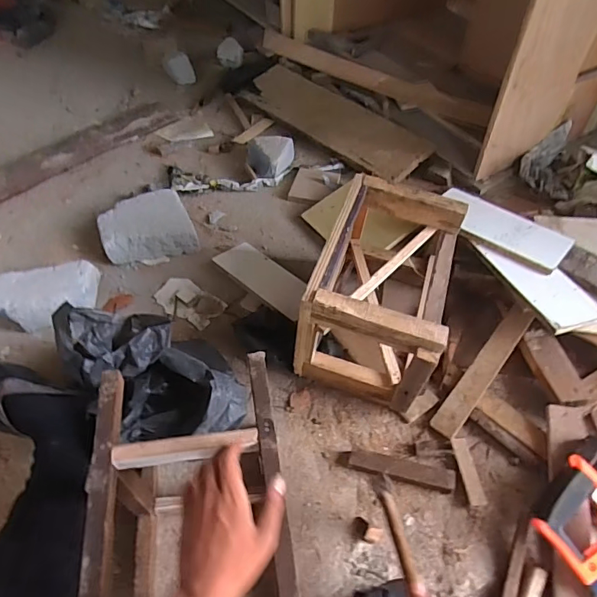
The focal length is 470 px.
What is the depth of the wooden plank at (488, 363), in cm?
85.7
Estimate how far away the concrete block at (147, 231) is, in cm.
110.5
